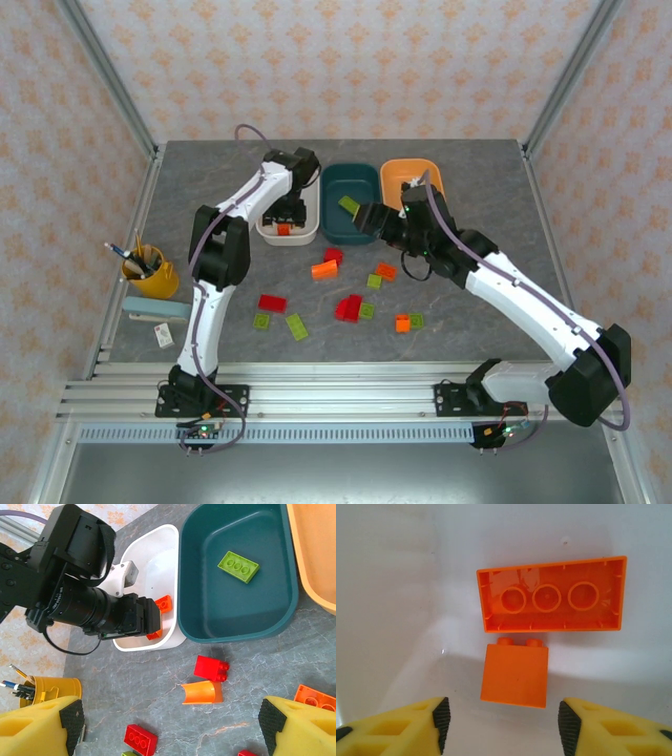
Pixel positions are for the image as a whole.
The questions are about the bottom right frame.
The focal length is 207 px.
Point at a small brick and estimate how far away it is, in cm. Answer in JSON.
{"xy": [515, 674], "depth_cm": 9.9}
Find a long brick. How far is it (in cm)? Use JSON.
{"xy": [551, 596], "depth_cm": 9.7}
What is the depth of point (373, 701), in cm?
17.2
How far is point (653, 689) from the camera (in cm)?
10.9
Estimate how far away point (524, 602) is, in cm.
9.6
